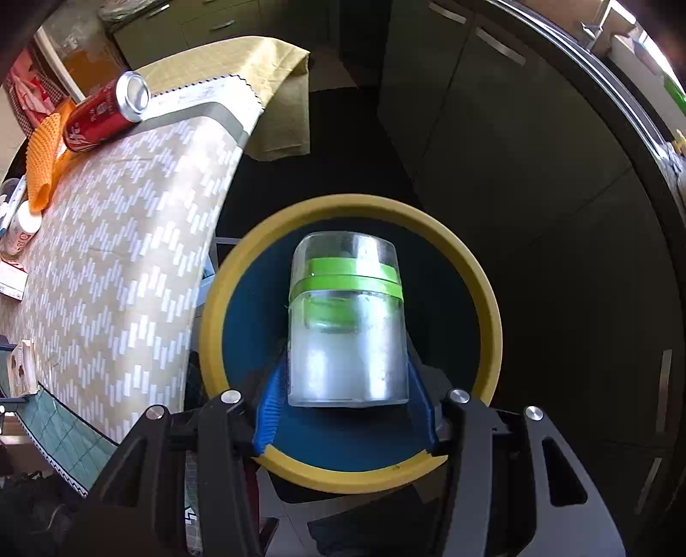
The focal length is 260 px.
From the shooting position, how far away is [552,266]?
35.7 centimetres

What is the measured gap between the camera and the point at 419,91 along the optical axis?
593 millimetres

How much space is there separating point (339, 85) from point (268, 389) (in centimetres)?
148.3

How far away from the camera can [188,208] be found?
0.503 feet

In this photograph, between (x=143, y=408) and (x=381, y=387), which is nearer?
(x=381, y=387)

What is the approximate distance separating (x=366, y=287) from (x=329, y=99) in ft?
4.327

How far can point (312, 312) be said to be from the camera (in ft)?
0.335

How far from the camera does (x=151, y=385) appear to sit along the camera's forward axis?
12.1cm

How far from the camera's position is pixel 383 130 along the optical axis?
0.989 meters

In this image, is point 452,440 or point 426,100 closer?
point 452,440

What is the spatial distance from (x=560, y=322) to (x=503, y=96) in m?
0.427

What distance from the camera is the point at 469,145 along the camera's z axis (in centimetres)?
49.3

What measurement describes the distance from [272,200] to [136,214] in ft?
2.621

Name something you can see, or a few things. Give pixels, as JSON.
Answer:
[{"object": "green band", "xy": [347, 285]}]

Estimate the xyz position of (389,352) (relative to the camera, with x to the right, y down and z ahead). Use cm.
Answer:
(1.8, 2.5, 9.7)

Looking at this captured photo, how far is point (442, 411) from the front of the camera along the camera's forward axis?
74mm

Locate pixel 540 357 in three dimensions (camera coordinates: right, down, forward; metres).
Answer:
(0.415, 0.151, 0.423)

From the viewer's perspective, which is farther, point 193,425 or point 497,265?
point 497,265
